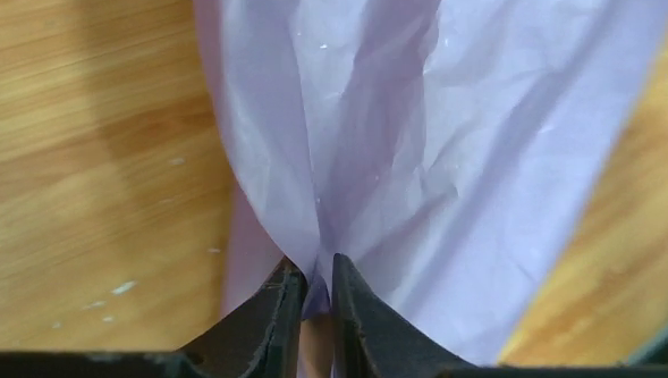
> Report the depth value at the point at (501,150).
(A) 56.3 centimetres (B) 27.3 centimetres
(B) 27.3 centimetres
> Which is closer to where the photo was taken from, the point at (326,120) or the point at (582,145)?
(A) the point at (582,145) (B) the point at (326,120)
(B) the point at (326,120)
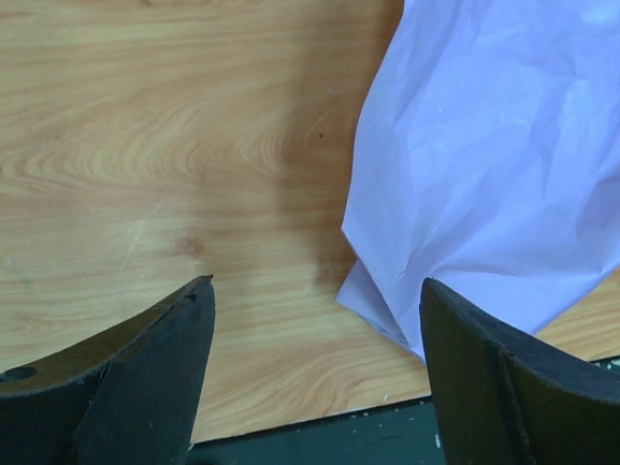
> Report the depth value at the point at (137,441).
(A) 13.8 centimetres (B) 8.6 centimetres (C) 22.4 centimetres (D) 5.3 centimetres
(B) 8.6 centimetres
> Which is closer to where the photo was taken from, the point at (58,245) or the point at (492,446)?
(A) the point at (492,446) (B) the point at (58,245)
(A) the point at (492,446)
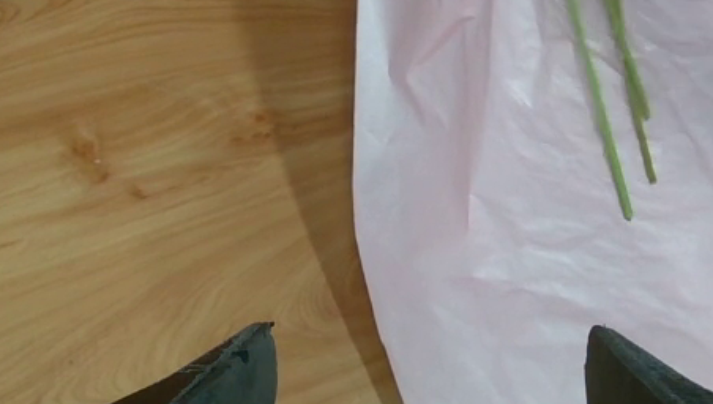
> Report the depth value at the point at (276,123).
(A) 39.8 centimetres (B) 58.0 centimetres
(A) 39.8 centimetres
